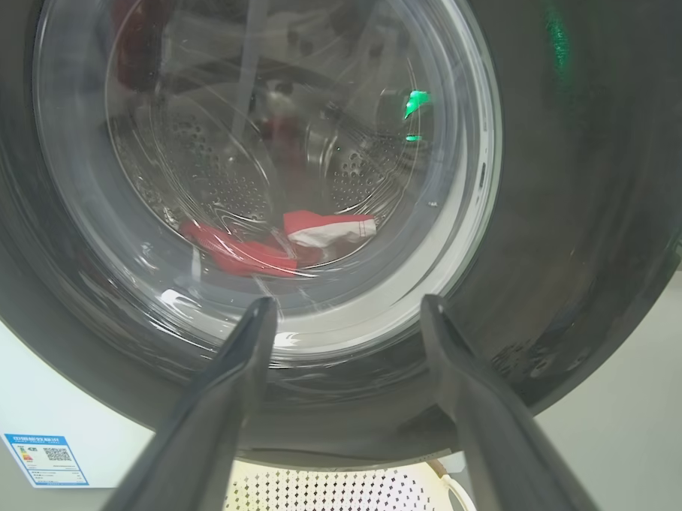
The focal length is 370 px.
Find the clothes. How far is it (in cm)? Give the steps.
Pixel: (249, 253)
Opposite edges: (194, 241), (294, 274)
Size in pixels = sqrt((294 - 194)^2 + (274 - 241)^2) = 105 px
Physical size: about 11.2 cm
Distance from the camera = focal length * physical size / size in pixels = 370 * 11.2 / 105 = 39.5 cm
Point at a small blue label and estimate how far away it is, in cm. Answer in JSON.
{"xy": [47, 458], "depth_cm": 43.5}
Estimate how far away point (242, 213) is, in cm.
39.3
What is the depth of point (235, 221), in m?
0.40
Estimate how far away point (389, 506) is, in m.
0.49
